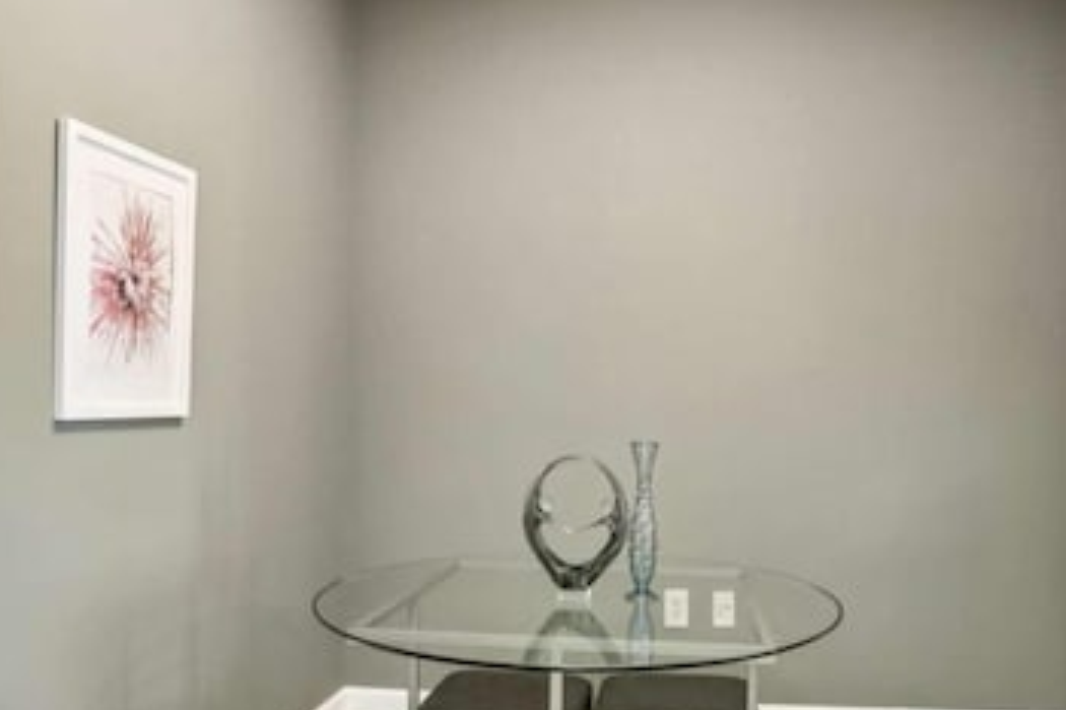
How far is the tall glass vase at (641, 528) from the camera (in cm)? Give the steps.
Edges: (643, 439), (642, 598)
Real span ≈ 35.9 cm
Apparent span = sqrt((643 - 642)^2 + (598 - 439)^2) = 159 px
Focal length ≈ 920 px
Depth = focal length * real span / apparent span = 920 * 35.9 / 159 = 207.7 cm
